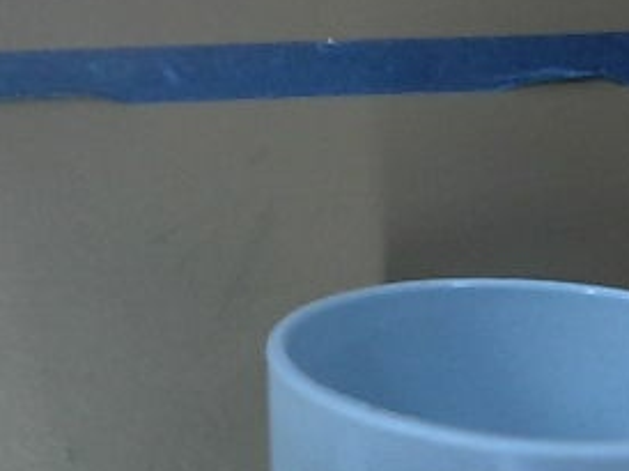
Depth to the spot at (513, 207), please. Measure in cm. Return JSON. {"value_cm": 19.1}
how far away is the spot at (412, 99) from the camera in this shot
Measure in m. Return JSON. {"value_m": 0.190}
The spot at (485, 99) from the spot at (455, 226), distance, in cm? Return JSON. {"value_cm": 2.3}
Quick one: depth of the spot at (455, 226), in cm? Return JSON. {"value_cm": 19.2}
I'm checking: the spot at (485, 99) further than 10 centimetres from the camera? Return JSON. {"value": true}
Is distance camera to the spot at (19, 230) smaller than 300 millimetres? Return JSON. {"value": true}
